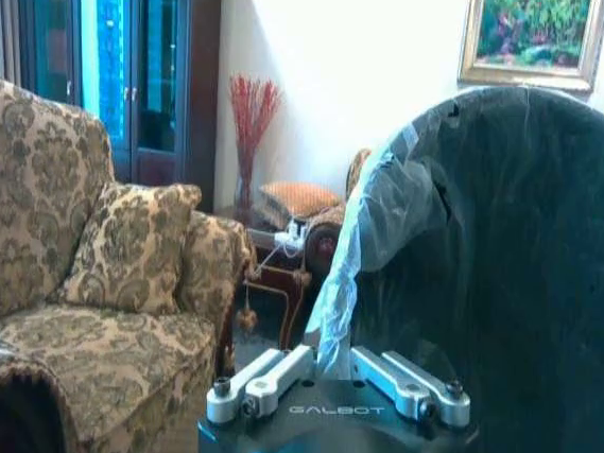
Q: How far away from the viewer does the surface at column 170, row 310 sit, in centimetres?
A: 119.2 cm
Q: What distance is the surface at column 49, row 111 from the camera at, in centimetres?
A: 126.3 cm
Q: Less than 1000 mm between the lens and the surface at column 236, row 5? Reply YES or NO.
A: NO
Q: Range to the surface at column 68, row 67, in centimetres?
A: 272.3 cm
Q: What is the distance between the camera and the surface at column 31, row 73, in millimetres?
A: 2835 mm
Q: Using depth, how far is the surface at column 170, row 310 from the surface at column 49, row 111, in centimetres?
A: 71.1 cm
